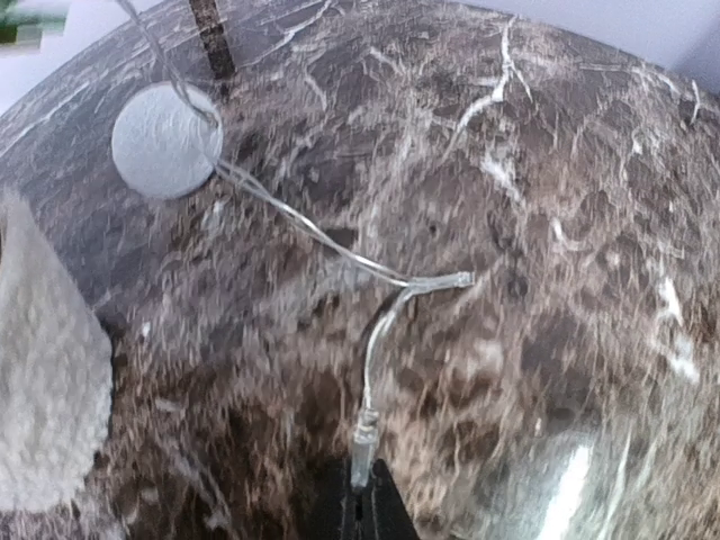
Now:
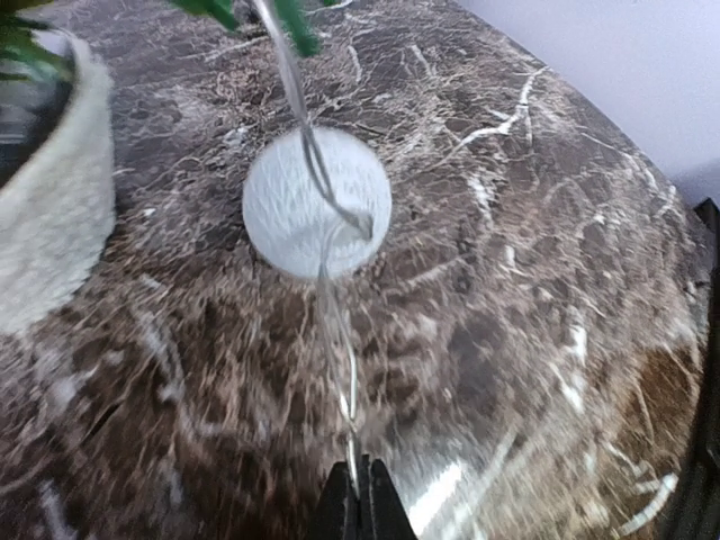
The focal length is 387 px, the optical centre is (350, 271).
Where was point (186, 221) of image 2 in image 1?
[184, 328]
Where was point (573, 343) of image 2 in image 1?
[663, 304]
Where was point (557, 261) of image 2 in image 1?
[611, 217]
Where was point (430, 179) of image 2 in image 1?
[437, 182]
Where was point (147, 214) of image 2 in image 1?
[145, 333]
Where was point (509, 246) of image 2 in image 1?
[552, 223]
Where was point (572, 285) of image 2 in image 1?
[638, 237]
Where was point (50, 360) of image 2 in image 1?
[92, 512]
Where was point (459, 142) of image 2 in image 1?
[455, 129]
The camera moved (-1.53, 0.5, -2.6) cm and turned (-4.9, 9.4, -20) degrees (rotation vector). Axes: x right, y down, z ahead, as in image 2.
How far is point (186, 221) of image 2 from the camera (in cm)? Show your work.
Match in image 1: (184, 328)
Lens distortion: too large to triangulate
Depth ≈ 14.3 cm
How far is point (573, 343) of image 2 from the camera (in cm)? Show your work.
Match in image 1: (663, 304)
Lens distortion: too large to triangulate
Depth ≈ 16.0 cm
